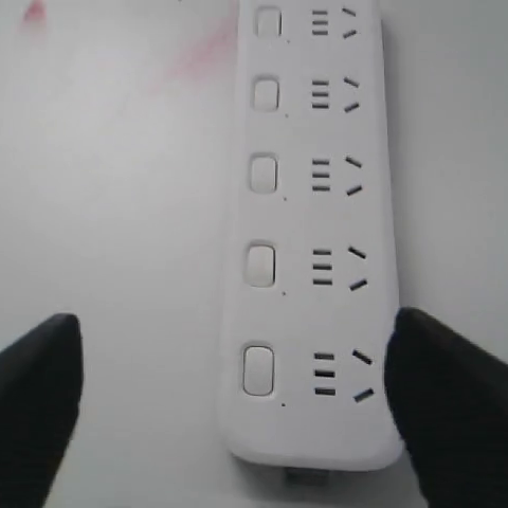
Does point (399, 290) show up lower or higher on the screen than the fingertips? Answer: In the camera image, point (399, 290) appears higher than the fingertips.
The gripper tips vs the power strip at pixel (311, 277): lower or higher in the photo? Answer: In the photo, the gripper tips appear lower than the power strip at pixel (311, 277).
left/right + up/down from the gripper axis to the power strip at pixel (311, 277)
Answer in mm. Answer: The alignment correction needed for the power strip at pixel (311, 277) in the gripper's frame is 31 mm to the right and 20 mm down.
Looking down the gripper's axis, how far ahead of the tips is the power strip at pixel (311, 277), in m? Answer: The power strip at pixel (311, 277) is 0.090 m ahead.
